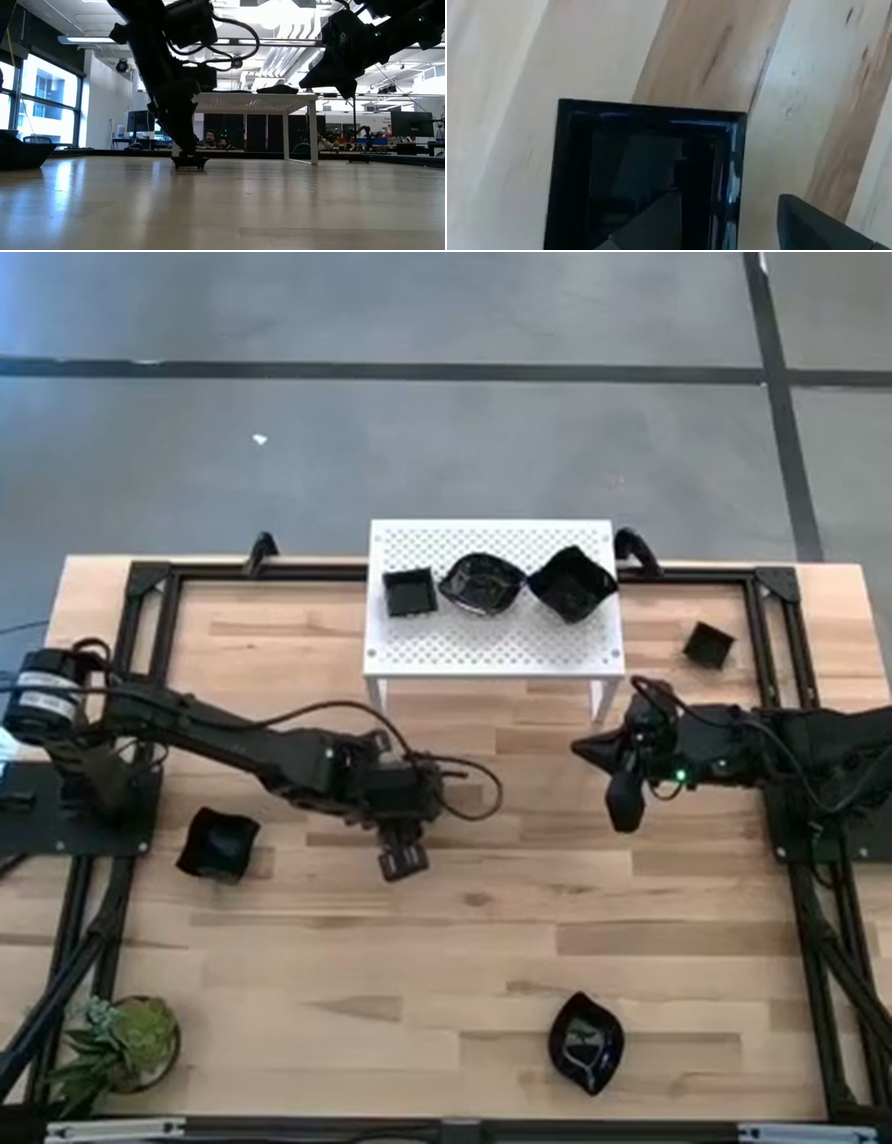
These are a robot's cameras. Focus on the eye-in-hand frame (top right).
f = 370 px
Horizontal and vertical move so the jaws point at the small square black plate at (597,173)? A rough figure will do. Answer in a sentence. Relative to where the gripper currently aims, the small square black plate at (597,173) lies 44 mm to the left and 7 mm up.
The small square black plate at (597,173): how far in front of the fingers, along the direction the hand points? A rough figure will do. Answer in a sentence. Counting only the direction the gripper points, the small square black plate at (597,173) is ahead of the jaw tips by 13 mm.
